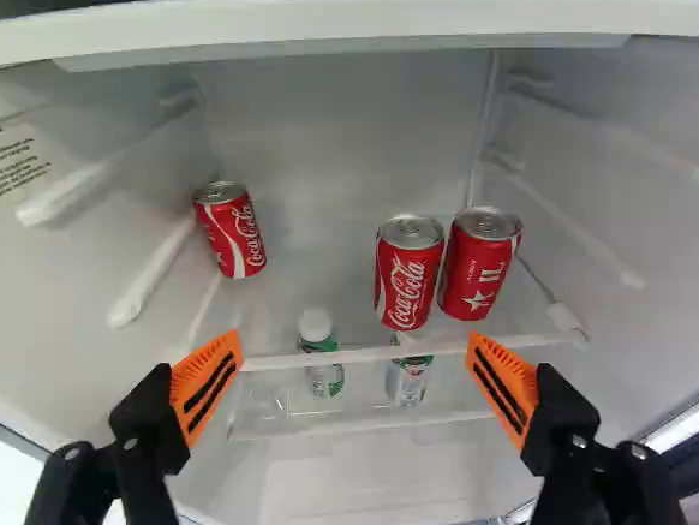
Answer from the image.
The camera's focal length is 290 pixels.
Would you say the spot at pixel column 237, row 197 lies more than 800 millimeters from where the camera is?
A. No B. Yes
A.
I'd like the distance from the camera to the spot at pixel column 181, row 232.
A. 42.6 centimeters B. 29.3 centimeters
B.
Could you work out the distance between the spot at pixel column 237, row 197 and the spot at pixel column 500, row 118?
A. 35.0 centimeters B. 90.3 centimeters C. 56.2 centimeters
A.
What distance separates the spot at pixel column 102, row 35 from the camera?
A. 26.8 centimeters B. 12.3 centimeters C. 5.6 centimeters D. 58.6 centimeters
B.
